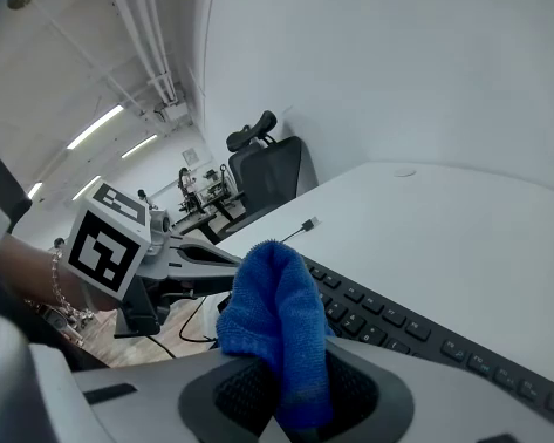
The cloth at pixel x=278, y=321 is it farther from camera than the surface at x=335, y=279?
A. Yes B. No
B
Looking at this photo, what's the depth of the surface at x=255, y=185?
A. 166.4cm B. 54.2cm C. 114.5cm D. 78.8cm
C
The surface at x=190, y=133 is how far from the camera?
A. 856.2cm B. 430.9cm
B
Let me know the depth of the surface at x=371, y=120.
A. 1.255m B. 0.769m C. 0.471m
C
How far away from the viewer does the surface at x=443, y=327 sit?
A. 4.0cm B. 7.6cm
B
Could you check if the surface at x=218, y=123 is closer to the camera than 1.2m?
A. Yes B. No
B
